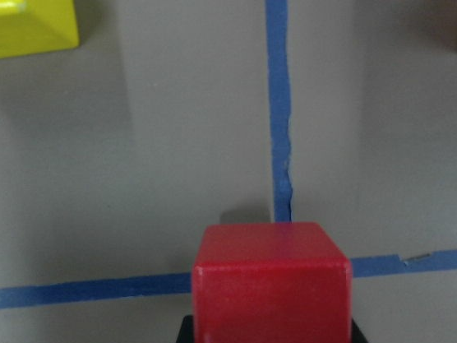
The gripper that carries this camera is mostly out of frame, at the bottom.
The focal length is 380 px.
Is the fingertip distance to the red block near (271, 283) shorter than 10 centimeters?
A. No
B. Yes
B. Yes

